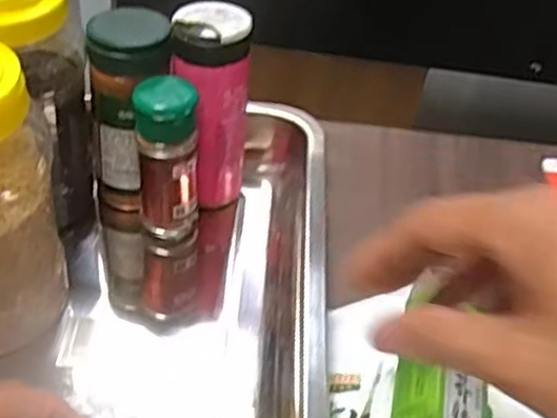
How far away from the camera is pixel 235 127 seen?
1.618ft

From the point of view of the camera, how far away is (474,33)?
51.38 inches

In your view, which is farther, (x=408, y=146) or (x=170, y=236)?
(x=408, y=146)

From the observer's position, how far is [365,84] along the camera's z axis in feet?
4.584

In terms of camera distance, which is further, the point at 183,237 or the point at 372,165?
the point at 372,165

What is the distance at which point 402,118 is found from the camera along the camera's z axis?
1.404 meters

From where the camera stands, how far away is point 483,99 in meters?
1.369

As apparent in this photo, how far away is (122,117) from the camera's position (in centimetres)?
47.0

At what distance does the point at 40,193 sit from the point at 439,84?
42.83 inches

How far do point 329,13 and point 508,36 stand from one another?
0.970 feet

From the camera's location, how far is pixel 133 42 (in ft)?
1.496

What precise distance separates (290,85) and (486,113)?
13.94 inches

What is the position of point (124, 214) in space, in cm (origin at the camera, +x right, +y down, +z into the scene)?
(-11.5, 0.4, 53.5)

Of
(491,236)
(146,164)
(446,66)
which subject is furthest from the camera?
(446,66)

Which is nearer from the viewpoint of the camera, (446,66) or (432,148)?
(432,148)

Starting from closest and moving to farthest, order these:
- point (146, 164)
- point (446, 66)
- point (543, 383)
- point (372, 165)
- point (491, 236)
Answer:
point (543, 383) < point (491, 236) < point (146, 164) < point (372, 165) < point (446, 66)

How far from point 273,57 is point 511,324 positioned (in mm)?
1178

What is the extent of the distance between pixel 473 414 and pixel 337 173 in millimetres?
268

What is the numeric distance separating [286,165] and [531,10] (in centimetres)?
86.2

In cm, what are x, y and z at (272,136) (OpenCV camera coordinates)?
(-0.6, -5.4, 55.2)

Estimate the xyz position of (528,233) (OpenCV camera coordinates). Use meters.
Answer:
(0.078, 0.008, 0.245)

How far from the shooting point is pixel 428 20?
1.319m

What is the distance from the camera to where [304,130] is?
53.7 cm
